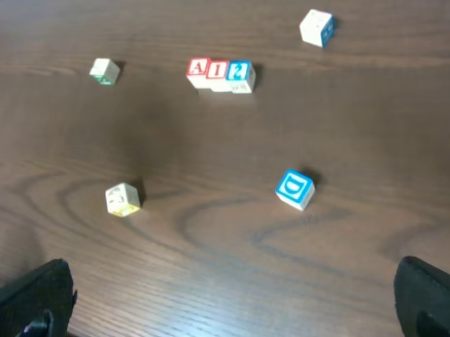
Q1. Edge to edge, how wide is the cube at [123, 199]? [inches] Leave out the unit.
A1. 1.6

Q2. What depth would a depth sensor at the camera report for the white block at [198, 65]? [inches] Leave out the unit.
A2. 18.0

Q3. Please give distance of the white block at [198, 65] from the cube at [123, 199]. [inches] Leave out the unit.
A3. 8.1

